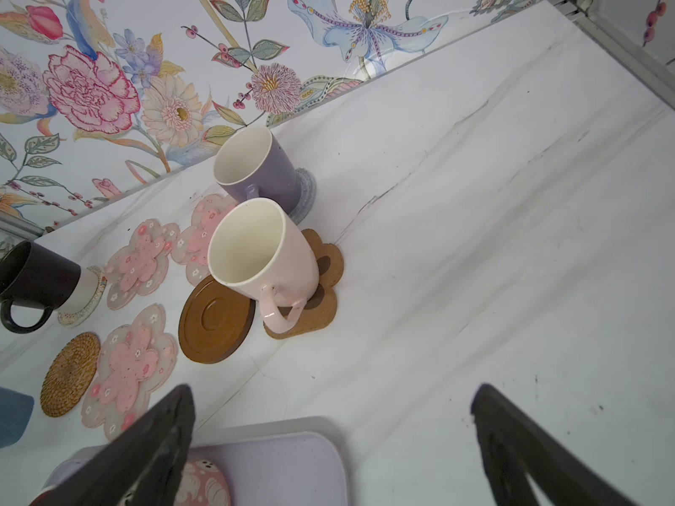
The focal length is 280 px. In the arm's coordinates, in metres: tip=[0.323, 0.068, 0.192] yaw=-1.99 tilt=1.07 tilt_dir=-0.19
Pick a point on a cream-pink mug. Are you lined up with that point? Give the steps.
Cream-pink mug: pixel (246, 257)
Going straight down, the gripper lands at: (410, 415)
Error right in the picture ~ -0.131 m
Error up in the picture ~ 0.131 m
Picture right, in the arm's axes = (cos(yaw), sin(yaw)) = (cos(-1.99), sin(-1.99)) = (-0.407, -0.913)
Picture up, in the arm's axes = (-sin(yaw), cos(yaw)) = (0.913, -0.407)
Move = error right * picture right + error up * picture up = -0.131 * (-0.407, -0.913) + 0.131 * (0.913, -0.407) = (0.173, 0.066) m
Goal = tip + move = (0.323, 0.068) + (0.173, 0.066) = (0.496, 0.134) m
Distance to move = sqrt(0.173**2 + 0.066**2) = 0.185 m
Lined up (within 0.02 m)? 0.185 >= 0.02, so no
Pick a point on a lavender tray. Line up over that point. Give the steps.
Lavender tray: pixel (286, 469)
Going straight down, the gripper lands at: (410, 415)
Error right in the picture ~ -0.114 m
Error up in the picture ~ -0.037 m
Picture right, in the arm's axes = (cos(yaw), sin(yaw)) = (cos(-1.99), sin(-1.99)) = (-0.407, -0.913)
Picture up, in the arm's axes = (-sin(yaw), cos(yaw)) = (0.913, -0.407)
Move = error right * picture right + error up * picture up = -0.114 * (-0.407, -0.913) + (-0.037) * (0.913, -0.407) = (0.013, 0.119) m
Goal = tip + move = (0.323, 0.068) + (0.013, 0.119) = (0.336, 0.187) m
Distance to move = sqrt(0.013**2 + 0.119**2) = 0.120 m
Already lined up (within 0.02 m)? 0.120 >= 0.02, so no
